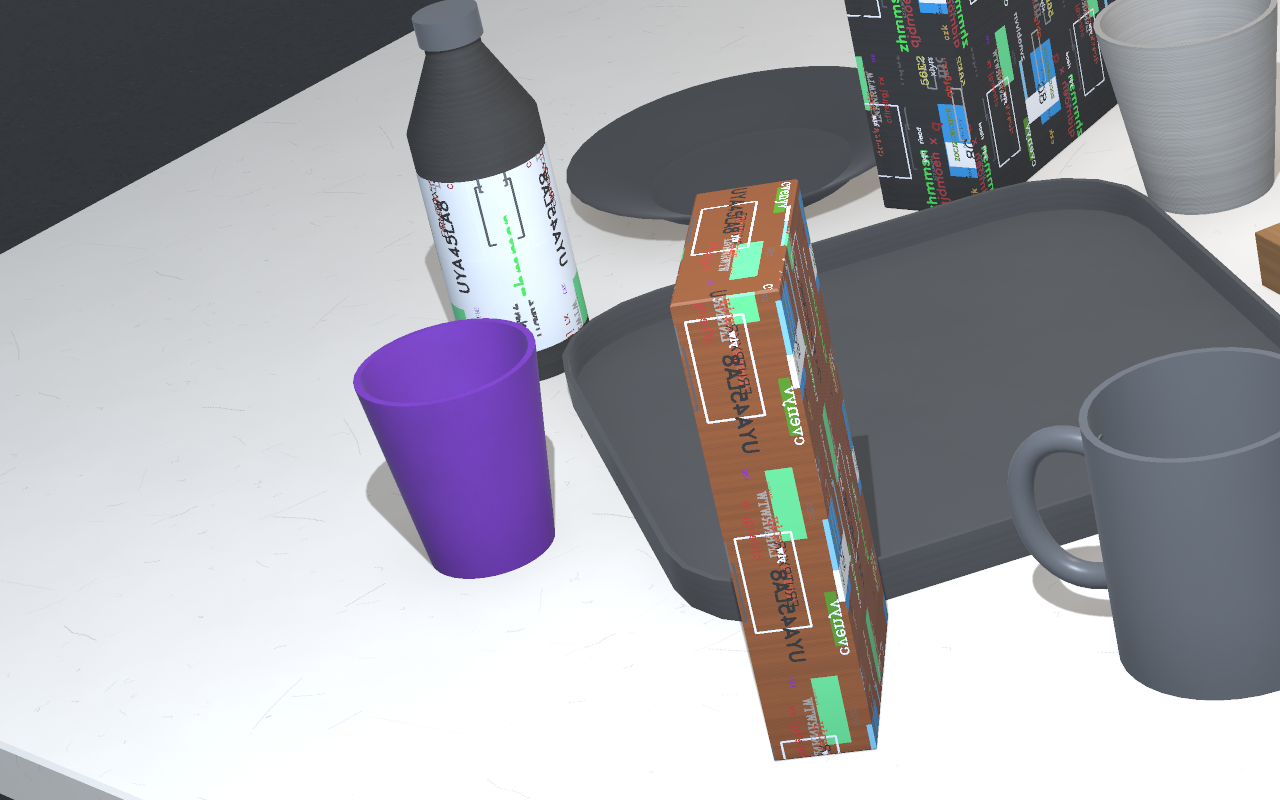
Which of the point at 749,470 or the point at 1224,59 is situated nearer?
the point at 749,470

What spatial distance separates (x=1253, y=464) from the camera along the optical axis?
112.8cm

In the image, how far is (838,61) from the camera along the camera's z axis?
5.923 feet

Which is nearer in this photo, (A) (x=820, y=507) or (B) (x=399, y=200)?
(A) (x=820, y=507)

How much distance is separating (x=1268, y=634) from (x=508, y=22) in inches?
36.52

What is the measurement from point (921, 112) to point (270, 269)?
0.361 metres

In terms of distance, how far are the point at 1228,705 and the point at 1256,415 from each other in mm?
109

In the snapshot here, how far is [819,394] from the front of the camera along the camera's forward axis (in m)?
1.167

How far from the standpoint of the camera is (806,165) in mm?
1674

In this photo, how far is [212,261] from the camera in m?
1.739

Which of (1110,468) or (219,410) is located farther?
(219,410)

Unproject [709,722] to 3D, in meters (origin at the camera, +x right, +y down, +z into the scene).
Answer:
(0.026, 0.120, 1.228)

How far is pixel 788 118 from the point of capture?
5.669 feet

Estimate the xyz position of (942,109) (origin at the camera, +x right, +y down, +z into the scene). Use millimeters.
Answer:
(143, -138, 1564)

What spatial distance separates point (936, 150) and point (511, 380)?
336 millimetres

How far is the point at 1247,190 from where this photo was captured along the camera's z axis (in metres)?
1.527

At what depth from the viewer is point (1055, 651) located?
122.1 centimetres

